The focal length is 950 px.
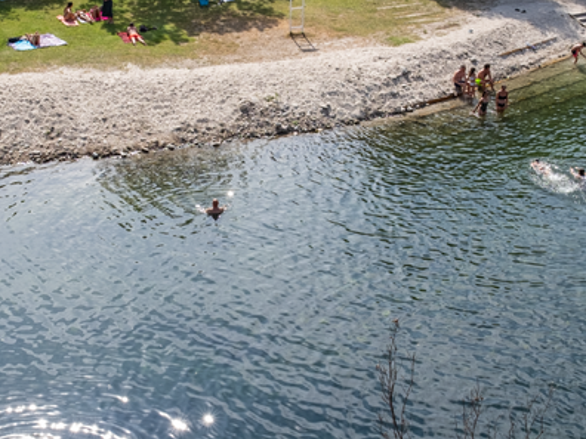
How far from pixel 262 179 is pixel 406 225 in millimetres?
6363

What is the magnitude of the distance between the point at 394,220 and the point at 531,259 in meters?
5.14

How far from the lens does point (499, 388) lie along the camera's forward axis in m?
25.0

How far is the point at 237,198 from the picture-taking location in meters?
35.0

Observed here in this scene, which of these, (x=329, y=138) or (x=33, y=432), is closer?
(x=33, y=432)

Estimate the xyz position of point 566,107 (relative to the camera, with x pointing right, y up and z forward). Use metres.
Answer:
(12.61, 5.15, 43.64)

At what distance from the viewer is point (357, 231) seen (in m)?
32.8

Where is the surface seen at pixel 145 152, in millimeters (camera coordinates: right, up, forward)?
(-5872, 2625, 38455)

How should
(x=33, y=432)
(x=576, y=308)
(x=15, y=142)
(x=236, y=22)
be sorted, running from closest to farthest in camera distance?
(x=33, y=432)
(x=576, y=308)
(x=15, y=142)
(x=236, y=22)

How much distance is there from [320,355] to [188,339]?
387 centimetres

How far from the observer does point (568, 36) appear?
51162mm

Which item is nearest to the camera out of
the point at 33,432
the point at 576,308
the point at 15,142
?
the point at 33,432

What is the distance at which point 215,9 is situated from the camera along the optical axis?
50.5m

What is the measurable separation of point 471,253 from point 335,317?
6.01 metres

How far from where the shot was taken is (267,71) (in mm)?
43966

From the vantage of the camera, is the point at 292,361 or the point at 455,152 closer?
the point at 292,361

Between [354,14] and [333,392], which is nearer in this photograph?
[333,392]

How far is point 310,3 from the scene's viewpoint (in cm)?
5169

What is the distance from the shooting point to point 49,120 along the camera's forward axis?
3916cm

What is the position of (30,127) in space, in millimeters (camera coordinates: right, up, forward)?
(-10495, 3626, 38688)

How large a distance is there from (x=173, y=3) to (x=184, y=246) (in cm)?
2269

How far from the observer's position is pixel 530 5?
53518 mm

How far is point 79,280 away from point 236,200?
24.0 feet
